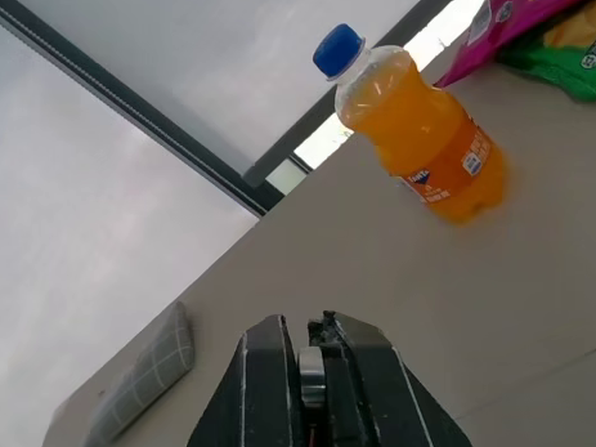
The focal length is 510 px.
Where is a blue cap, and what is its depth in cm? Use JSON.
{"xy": [339, 48], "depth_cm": 31.7}
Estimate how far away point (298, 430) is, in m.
0.06
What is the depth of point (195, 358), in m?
0.60
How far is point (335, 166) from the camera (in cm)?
58.0
